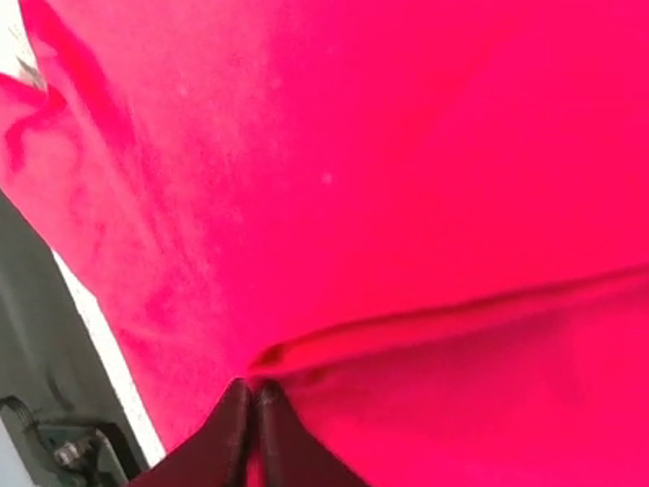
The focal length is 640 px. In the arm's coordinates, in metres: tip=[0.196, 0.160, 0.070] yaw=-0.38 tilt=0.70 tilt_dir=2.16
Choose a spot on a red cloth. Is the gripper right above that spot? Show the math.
Red cloth: pixel (439, 171)
Where the gripper would land: (362, 303)
Error right in the picture ≈ 0.017 m
Error up in the picture ≈ 0.041 m
Picture right, in the arm's axes = (cos(yaw), sin(yaw)) = (cos(-0.38), sin(-0.38)) = (0.929, -0.371)
Picture up, in the arm's axes = (-sin(yaw), cos(yaw)) = (0.371, 0.929)
Move = error right × picture right + error up × picture up = 0.017 × (0.929, -0.371) + 0.041 × (0.371, 0.929) = (0.031, 0.032) m
New position = tip + move = (0.196, 0.160) + (0.031, 0.032) = (0.227, 0.192) m
Distance to move = √(0.031² + 0.032²) = 0.045 m
Lined up (within 0.02 m)? 0.045 ≥ 0.02, so no
